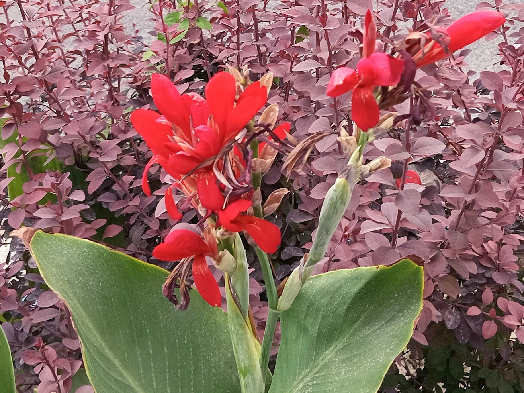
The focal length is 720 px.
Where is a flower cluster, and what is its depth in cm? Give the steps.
Pixel: (203, 163)
Edge pixels: (211, 78), (217, 304)
Apparent span = sqrt((217 - 211)^2 + (304 - 78)^2) = 226 px
Actual span: about 16.7 cm
Distance from the camera = focal length * actual span / apparent span = 720 * 16.7 / 226 = 53.2 cm
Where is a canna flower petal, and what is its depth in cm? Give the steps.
Pixel: (461, 35)
Edge pixels: (416, 61), (500, 13)
Apparent span = sqrt((500 - 416)^2 + (61 - 13)^2) = 97 px
Actual span: about 6.9 cm
Distance from the camera = focal length * actual span / apparent span = 720 * 6.9 / 97 = 51.2 cm
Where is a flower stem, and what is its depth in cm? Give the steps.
Pixel: (266, 275)
Edge pixels: (255, 139), (264, 378)
Apparent span = sqrt((264 - 255)^2 + (378 - 139)^2) = 239 px
Actual span: about 20.9 cm
Distance from the camera = focal length * actual span / apparent span = 720 * 20.9 / 239 = 63.0 cm
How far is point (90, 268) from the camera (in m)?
0.738
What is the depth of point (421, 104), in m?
0.520
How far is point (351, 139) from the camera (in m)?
0.552
